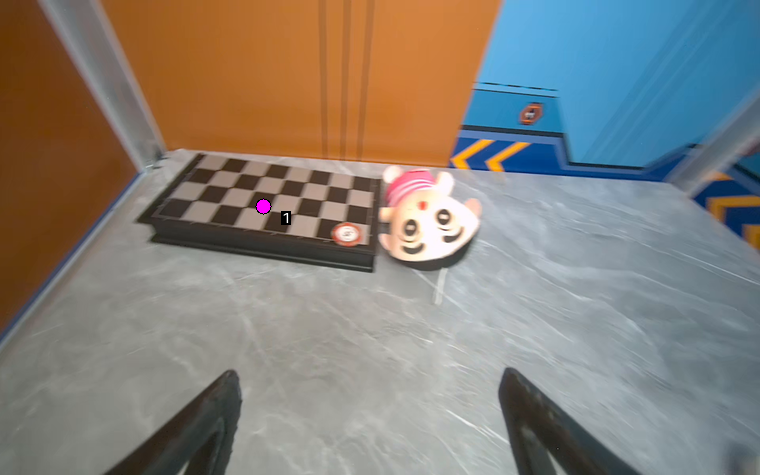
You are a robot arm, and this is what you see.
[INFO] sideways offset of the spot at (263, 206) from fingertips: left 150 mm
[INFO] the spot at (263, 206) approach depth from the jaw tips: 301 mm
